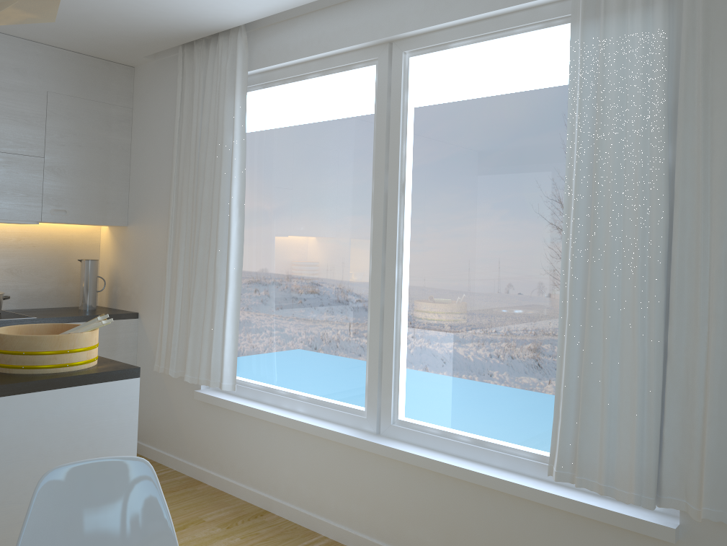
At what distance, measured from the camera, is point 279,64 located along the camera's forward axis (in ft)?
11.6

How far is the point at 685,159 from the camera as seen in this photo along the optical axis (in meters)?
2.10

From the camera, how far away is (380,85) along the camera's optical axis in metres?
3.12

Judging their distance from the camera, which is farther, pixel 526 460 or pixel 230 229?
pixel 230 229

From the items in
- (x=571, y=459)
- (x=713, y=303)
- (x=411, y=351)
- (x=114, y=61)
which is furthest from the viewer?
(x=114, y=61)

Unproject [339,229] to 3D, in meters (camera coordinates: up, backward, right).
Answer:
(0.23, -3.35, -0.13)

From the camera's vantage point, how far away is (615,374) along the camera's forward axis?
88.0 inches

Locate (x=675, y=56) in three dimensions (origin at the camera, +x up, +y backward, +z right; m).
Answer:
(0.74, -2.15, 1.07)

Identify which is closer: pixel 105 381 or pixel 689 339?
pixel 689 339

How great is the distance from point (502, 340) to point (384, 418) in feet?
2.44

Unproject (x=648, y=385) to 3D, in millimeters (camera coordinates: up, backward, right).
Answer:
(-373, -2151, 950)

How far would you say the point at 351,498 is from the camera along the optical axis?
3.17m

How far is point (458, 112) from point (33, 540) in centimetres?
225

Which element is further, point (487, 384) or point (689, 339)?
point (487, 384)

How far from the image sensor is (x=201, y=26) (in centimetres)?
362

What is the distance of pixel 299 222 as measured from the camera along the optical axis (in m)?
3.54

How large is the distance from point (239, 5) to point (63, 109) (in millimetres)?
1637

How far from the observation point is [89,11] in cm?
345

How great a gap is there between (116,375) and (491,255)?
159 centimetres

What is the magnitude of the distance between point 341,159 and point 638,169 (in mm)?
1592

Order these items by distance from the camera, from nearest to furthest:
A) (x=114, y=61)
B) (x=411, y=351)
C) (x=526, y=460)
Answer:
(x=526, y=460), (x=411, y=351), (x=114, y=61)

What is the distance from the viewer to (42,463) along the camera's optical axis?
2.25 metres

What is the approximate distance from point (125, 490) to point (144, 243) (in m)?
3.04
